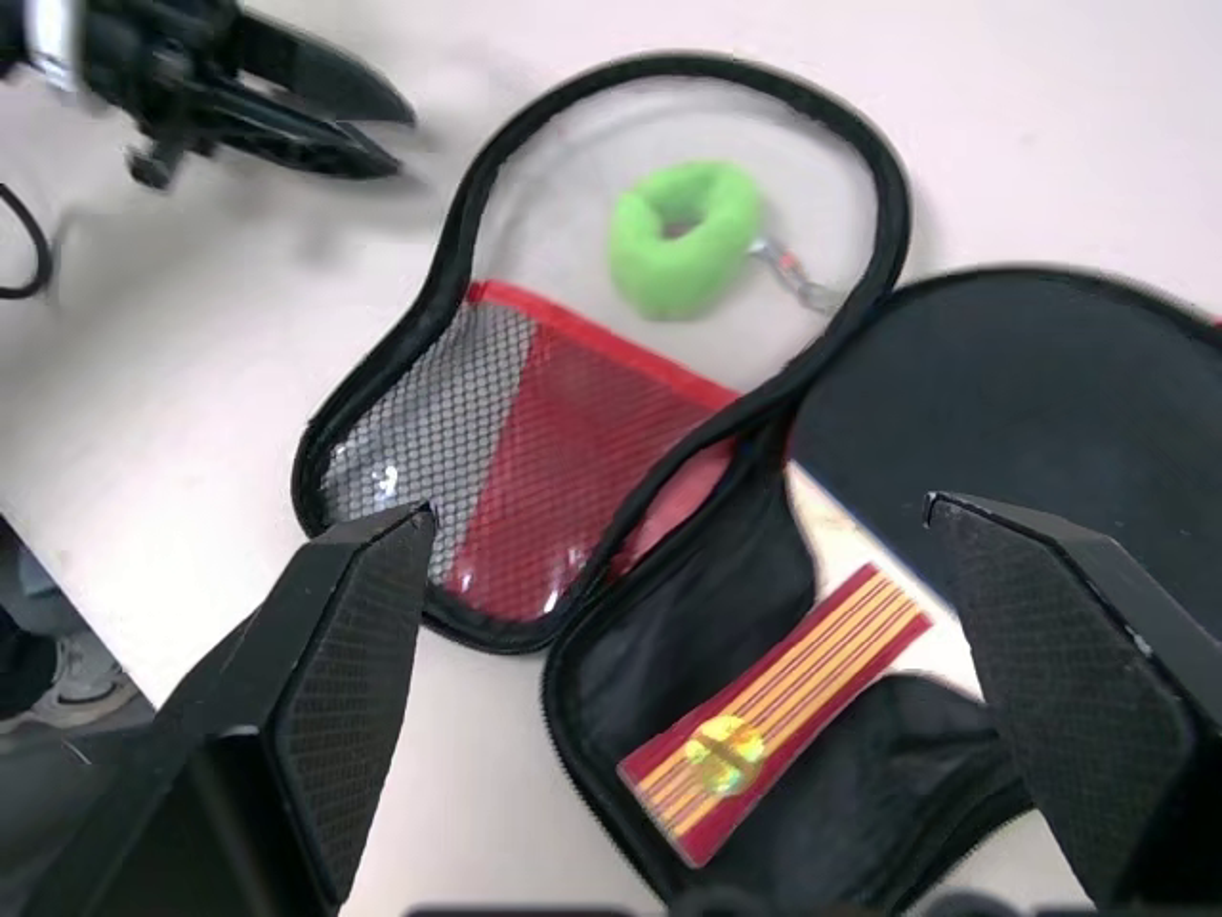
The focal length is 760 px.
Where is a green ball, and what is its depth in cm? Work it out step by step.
Location: (684, 224)
Edges: (684, 165), (684, 318)
Size in pixels = 318 - 165 = 153 px
Physical size ≈ 6.1 cm
Depth = focal length * physical size / size in pixels = 760 * 6.1 / 153 = 30.3 cm
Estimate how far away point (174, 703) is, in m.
0.062
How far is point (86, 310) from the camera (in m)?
0.329
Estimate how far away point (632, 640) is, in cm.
23.0
